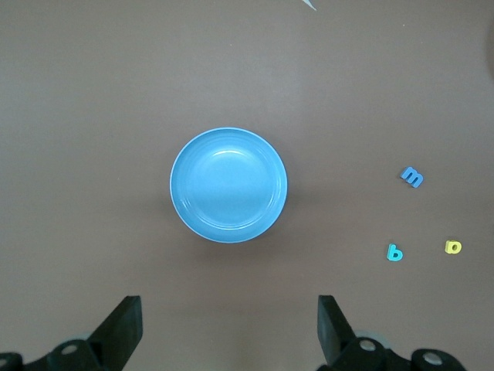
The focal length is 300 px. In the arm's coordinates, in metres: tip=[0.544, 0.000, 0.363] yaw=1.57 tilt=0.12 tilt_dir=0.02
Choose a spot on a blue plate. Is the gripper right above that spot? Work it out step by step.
Blue plate: pixel (229, 186)
Going straight down, the gripper lands at: (242, 181)
Gap right in the picture ≈ -0.023 m
Gap up in the picture ≈ -0.008 m
Picture right, in the arm's axes = (cos(yaw), sin(yaw)) = (cos(1.57), sin(1.57)) = (0.001, 1.000)
Picture up, in the arm's axes = (-sin(yaw), cos(yaw)) = (-1.000, 0.001)
Move = gap right × picture right + gap up × picture up = -0.023 × (0.001, 1.000) + (-0.008) × (-1.000, 0.001) = (0.008, -0.023) m
New position = tip + move = (0.544, 0.000) + (0.008, -0.023) = (0.552, -0.023) m
Length of the move = √(0.008² + (-0.023)²) = 0.024 m
Lined up (within 0.02 m)? 0.024 ≥ 0.02, so no
